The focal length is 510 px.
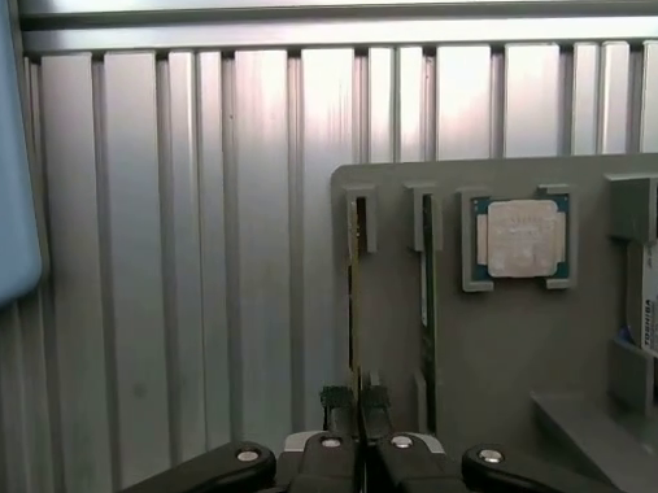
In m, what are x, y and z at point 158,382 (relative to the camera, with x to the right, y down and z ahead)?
(-0.106, 0.084, 0.316)

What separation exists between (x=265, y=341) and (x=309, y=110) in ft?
0.463

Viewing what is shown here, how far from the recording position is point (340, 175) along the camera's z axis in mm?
296

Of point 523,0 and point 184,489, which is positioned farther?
point 523,0

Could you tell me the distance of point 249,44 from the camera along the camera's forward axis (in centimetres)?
29.8

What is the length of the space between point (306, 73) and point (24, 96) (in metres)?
0.163

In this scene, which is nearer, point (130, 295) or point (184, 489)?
point (184, 489)

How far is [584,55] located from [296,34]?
6.55 inches

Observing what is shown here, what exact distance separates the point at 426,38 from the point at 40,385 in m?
0.318

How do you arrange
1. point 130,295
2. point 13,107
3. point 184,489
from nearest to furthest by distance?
point 184,489 < point 13,107 < point 130,295

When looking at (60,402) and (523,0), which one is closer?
(523,0)

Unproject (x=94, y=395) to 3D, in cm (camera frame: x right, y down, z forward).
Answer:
(-14.8, 9.4, 31.8)

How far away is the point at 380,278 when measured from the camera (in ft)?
0.973

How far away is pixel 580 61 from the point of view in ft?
0.961

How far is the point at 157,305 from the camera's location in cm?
31.2

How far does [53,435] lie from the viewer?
32.1 cm

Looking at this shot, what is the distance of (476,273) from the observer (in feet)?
0.934

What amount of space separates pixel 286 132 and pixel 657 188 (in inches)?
7.86

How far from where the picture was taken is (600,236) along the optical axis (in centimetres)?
29.2

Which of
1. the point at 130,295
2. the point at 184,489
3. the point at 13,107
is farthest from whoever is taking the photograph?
the point at 130,295

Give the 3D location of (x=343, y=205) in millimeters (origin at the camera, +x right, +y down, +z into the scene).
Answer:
(8, -24, 296)

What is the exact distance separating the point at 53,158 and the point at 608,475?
1.104 feet

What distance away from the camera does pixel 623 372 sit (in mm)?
284
